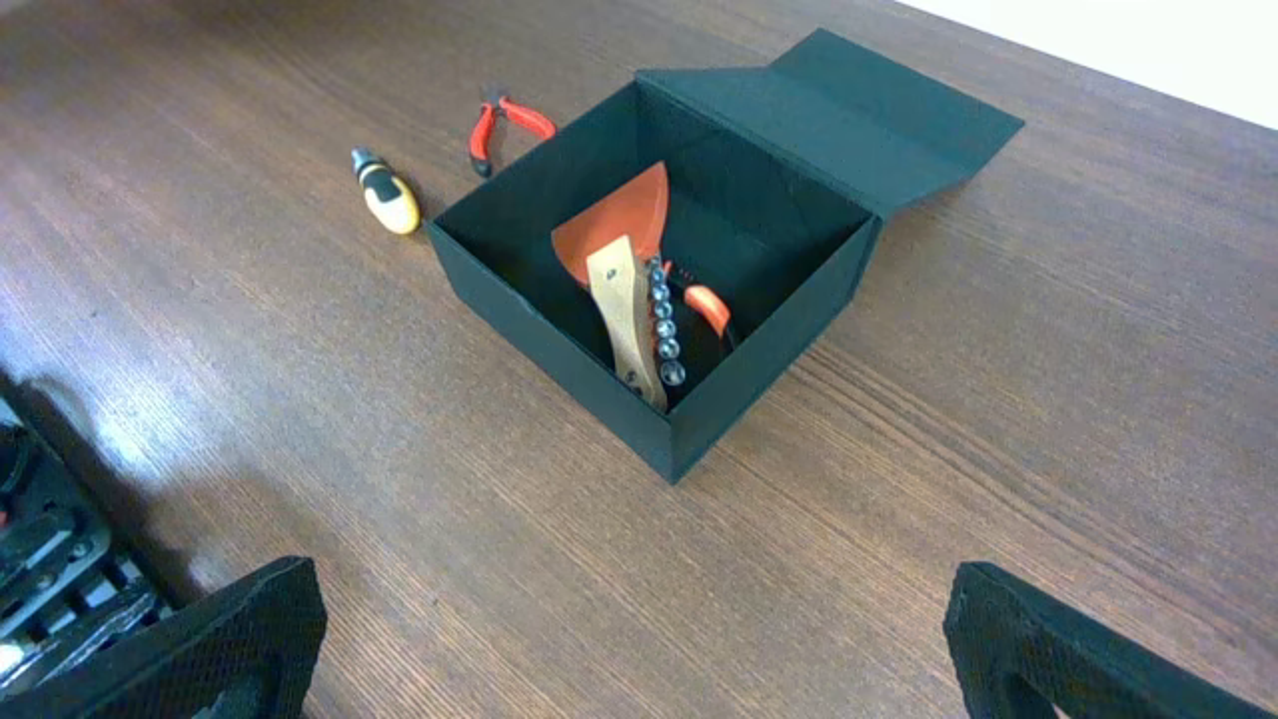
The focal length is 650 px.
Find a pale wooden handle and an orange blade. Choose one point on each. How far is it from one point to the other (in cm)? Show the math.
Pale wooden handle: pixel (620, 282), depth ≈ 40.7 cm
Orange blade: pixel (628, 212), depth ≈ 43.5 cm
Difference in the image plane ≈ 5.0 cm
Depth difference = 43.5 - 40.7 = 2.8 cm
Distance = sqrt(difference in the image plane^2 + depth difference^2) = sqrt(5.0^2 + 2.8^2) = 5.7 cm
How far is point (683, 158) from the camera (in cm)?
46.5
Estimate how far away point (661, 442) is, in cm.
33.6
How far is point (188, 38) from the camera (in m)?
0.640
